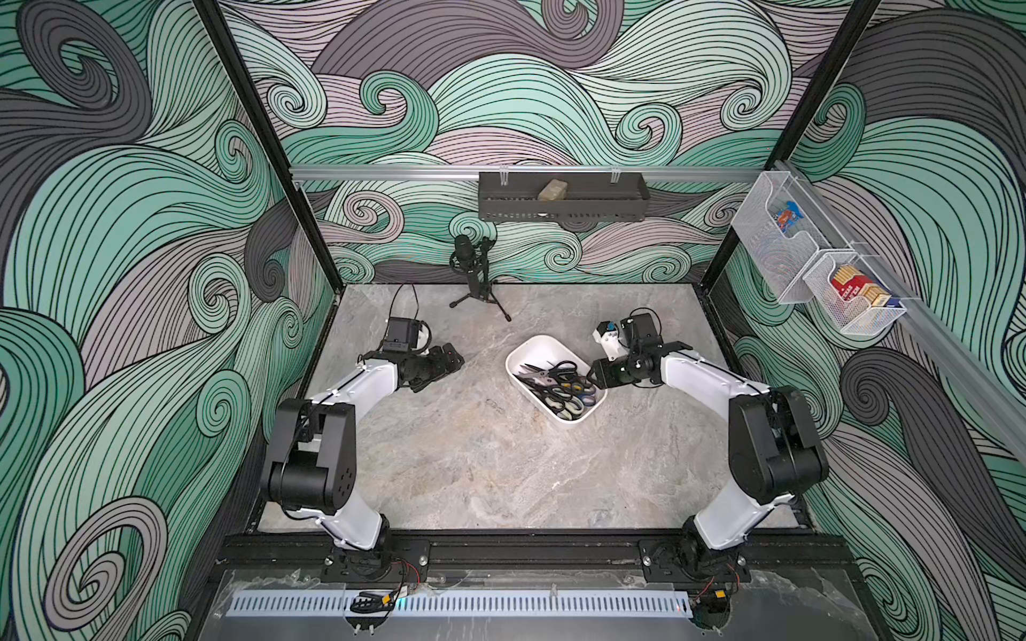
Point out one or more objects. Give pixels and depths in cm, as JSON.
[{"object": "red yellow boxes", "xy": [851, 284], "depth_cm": 67.1}, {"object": "black front base rail", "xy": [523, 554], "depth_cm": 76.3}, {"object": "blue red packet", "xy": [790, 212], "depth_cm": 85.1}, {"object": "black microphone on tripod", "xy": [471, 255], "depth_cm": 98.2}]
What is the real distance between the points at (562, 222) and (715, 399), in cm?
69.8
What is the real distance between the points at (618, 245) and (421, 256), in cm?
61.1
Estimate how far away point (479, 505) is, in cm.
82.0
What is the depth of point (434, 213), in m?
1.091
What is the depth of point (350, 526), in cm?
56.4
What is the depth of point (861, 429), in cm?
74.5
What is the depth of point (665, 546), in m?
0.760
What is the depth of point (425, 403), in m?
0.974
